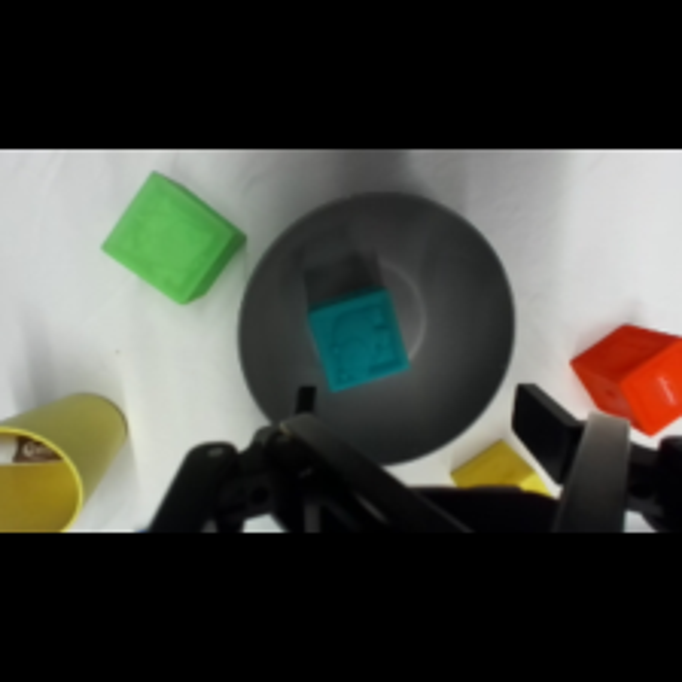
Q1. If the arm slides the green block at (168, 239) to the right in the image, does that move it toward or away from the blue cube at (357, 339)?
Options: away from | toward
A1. toward

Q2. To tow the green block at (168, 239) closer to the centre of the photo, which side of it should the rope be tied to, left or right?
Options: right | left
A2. right

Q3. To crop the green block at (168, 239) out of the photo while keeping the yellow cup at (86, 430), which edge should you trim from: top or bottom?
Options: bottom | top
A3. top

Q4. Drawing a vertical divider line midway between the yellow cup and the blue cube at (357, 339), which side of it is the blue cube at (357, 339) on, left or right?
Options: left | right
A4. right

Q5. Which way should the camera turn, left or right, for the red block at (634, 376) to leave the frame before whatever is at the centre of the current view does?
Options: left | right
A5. left

